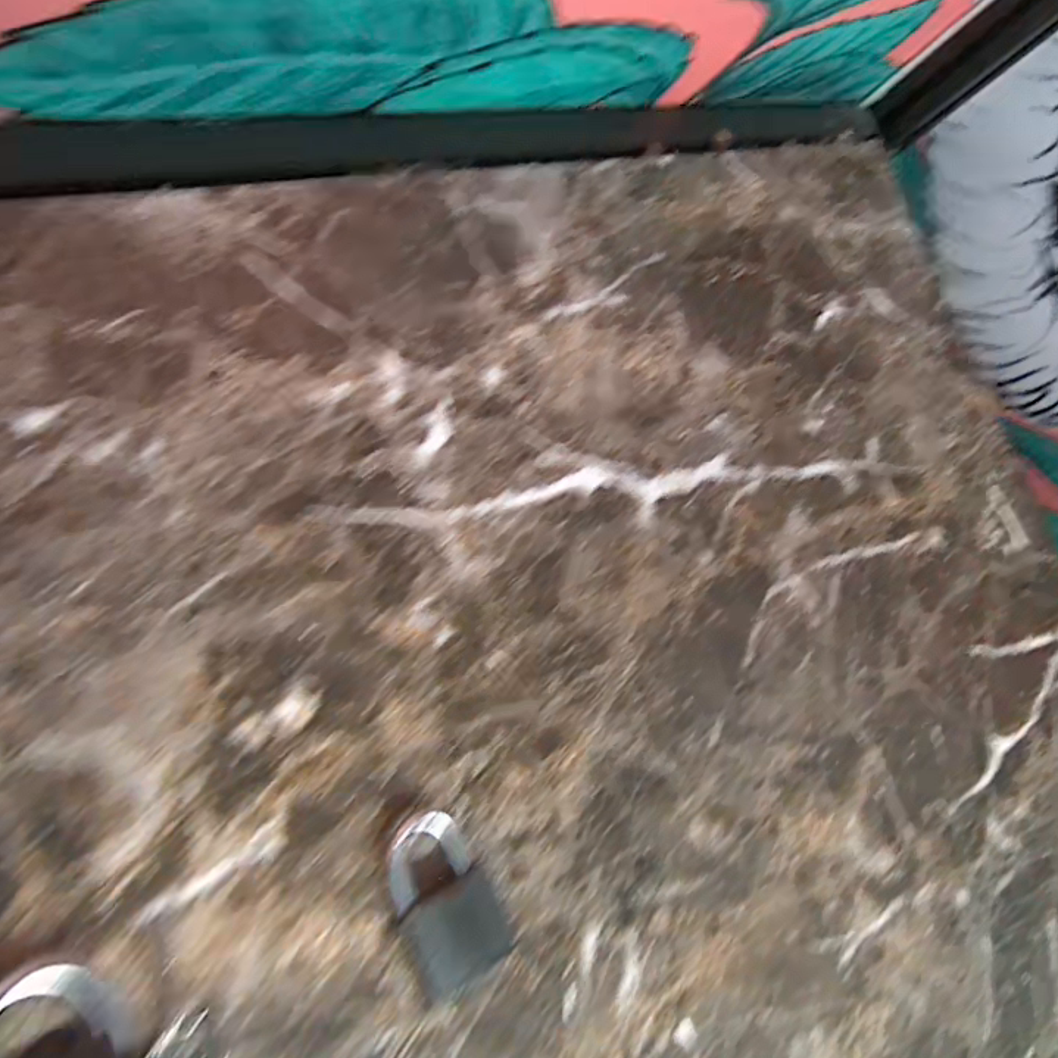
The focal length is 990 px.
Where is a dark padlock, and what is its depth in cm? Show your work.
Location: (451, 917)
Endpoints: (401, 823), (480, 981)
Apparent size = sqrt((480 - 401)**2 + (981 - 823)**2) = 177 px
Real size ~ 5.4 cm
Depth = focal length * real size / apparent size = 990 * 5.4 / 177 = 30.2 cm
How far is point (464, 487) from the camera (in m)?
0.37
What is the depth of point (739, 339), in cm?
48.0
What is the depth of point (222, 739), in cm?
29.7
